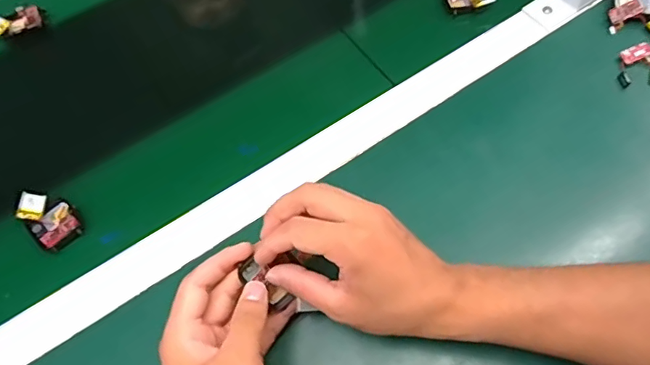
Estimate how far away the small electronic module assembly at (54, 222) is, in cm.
42.6
